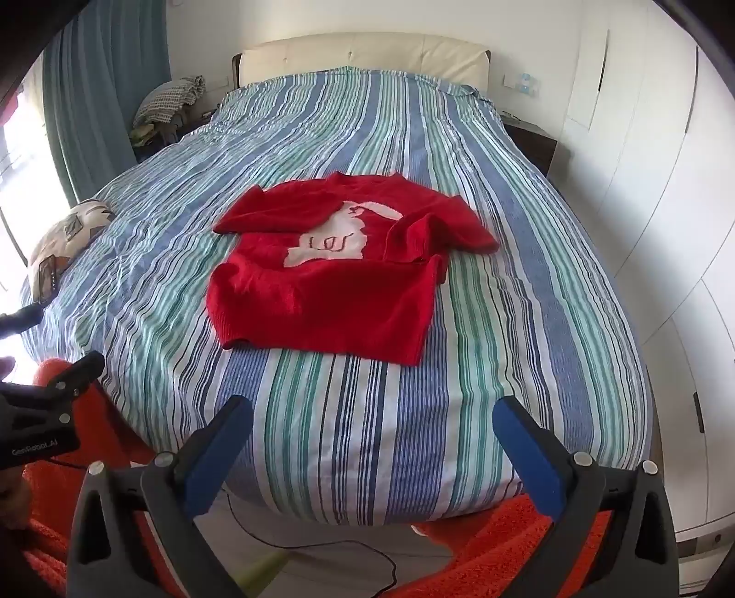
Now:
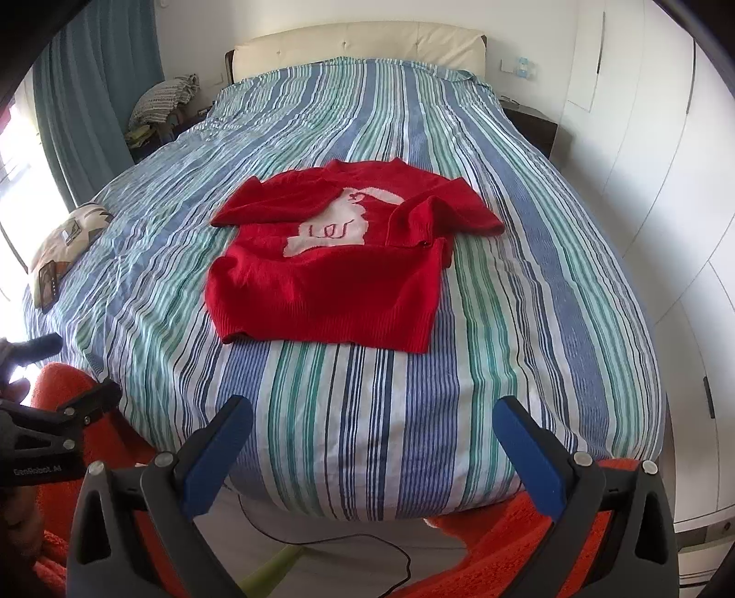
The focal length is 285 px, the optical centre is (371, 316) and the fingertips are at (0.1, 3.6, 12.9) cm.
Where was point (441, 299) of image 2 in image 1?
[434, 314]
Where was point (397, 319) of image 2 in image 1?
[391, 332]
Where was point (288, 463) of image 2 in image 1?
[283, 466]
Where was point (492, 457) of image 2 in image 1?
[479, 466]
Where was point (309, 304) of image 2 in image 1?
[308, 314]
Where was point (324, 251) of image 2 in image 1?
[323, 263]
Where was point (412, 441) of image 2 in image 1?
[402, 448]
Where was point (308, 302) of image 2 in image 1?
[307, 312]
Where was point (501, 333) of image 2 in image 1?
[491, 348]
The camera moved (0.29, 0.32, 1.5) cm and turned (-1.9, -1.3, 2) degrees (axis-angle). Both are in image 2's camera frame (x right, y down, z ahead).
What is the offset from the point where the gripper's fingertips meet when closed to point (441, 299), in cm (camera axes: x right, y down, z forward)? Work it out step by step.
Same point in image 1: (434, 314)
Lens distortion: small
Without the rotation = (434, 314) rotated by (1.9, 1.3, -2) degrees = (441, 302)
Disparity in y = 302 − 299 = 3 px, too small to triangulate
Estimated depth ≈ 34.0 cm
Right of the camera ≈ 8.6 cm
Down from the camera ≈ -2.0 cm
From the fingertips = (right, down, depth) − fingertips = (8.6, -2.0, 34.0) − (0.1, 3.6, 12.9) = (8.5, -5.6, 21.1) cm
Between the fingers? no
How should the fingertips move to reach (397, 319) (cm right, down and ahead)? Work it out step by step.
Same point in image 1: (391, 332)
Lens distortion: small
Without the rotation = (391, 332) rotated by (1.9, 1.3, -2) degrees = (398, 322)
Disparity in y = 322 − 319 = 3 px, too small to triangulate
Estimated depth ≈ 31.5 cm
Right of the camera = (x − centre x) × depth ÷ focal length = (397 − 371) × 31.5 ÷ 285 = 2.9 cm
Down from the camera = (y − centre y) × depth ÷ focal length = (319 − 316) × 31.5 ÷ 285 = 0.3 cm
From the fingertips = (right, down, depth) − fingertips = (2.9, 0.3, 31.5) − (0.1, 3.6, 12.9) = (2.8, -3.3, 18.6) cm
Between the fingers? no
